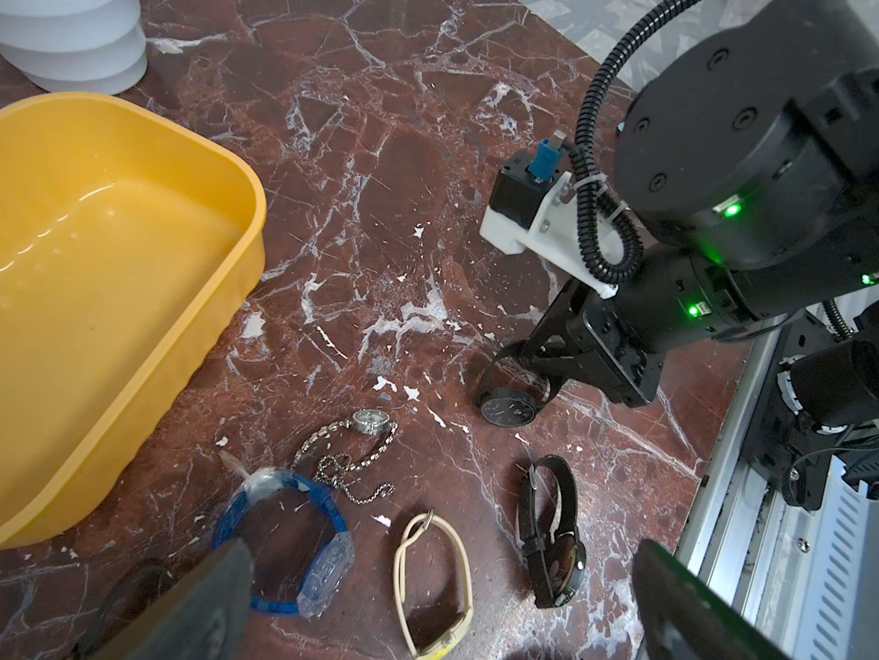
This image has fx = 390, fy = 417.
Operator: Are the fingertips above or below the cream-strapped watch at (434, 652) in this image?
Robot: above
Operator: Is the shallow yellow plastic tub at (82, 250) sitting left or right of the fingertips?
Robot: left
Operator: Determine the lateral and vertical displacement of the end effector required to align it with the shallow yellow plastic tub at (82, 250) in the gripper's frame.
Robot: left by 0.252 m, then up by 0.021 m
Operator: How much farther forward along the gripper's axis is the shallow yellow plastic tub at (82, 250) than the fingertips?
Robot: 0.204 m
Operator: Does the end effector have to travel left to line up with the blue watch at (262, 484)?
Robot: yes
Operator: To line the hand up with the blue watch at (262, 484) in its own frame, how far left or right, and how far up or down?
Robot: left by 0.108 m, then down by 0.084 m
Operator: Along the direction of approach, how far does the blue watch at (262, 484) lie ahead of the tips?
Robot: 0.105 m
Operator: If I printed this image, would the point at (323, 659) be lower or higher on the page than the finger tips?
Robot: lower
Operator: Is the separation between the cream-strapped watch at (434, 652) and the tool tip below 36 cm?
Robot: yes
